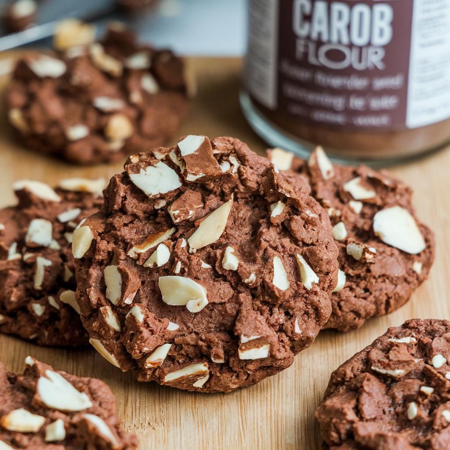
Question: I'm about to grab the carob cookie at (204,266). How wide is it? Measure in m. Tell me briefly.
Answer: Probably around 0.068 m.

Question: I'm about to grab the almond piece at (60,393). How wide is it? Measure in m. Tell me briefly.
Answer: Probably around 0.008 m.

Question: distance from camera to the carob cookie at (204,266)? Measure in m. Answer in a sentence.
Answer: It's roughly 0.293 m from the lens.

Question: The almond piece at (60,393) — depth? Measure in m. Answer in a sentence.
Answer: It's about 0.279 m away.

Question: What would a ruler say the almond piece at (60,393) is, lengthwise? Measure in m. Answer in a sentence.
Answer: It measures roughly 0.015 m.

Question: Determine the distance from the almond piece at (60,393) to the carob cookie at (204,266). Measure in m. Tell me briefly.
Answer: Best guess: 0.049 m.

